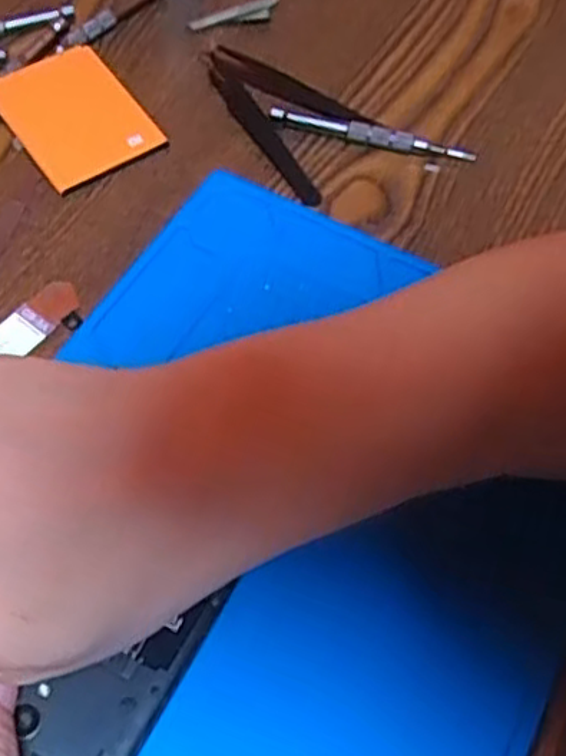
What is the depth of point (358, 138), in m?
0.44
